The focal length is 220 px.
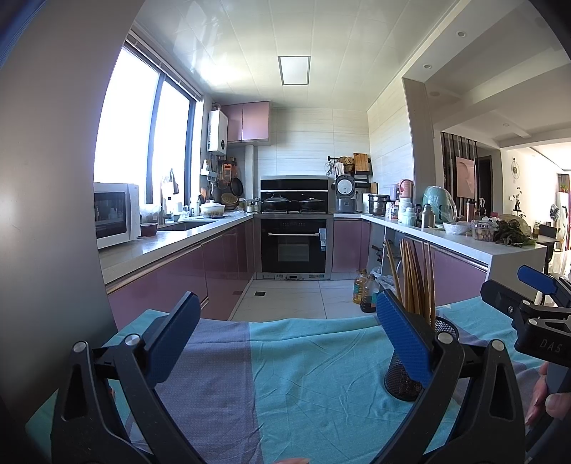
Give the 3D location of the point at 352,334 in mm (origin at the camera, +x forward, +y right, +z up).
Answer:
(375, 124, -199)

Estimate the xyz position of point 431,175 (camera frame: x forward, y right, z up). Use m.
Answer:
(1.632, 1.297, 0.495)

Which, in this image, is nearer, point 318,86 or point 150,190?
point 150,190

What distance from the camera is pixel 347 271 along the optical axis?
2.47 m

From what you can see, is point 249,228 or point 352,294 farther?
point 249,228

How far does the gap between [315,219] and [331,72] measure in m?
1.60

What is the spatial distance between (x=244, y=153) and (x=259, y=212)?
0.88 metres

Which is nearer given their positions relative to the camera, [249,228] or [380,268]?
[380,268]

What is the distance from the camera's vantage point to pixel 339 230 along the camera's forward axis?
2.40 meters

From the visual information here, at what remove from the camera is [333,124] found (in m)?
2.77

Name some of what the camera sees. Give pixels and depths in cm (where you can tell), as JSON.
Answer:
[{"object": "cup", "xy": [403, 378]}, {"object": "chopsticks", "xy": [414, 278], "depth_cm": 25.8}, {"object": "tiled kitchen floor", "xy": [293, 296], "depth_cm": 209.0}]

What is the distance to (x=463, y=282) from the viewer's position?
687 mm

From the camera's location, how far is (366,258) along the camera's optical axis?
231.9 centimetres

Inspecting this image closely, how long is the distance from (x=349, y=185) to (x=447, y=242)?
1.95 meters

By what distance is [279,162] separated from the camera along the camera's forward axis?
9.374 ft

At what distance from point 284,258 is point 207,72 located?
2183mm

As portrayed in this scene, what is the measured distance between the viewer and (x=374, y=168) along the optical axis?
272.1 centimetres

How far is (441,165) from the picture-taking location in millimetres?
2833
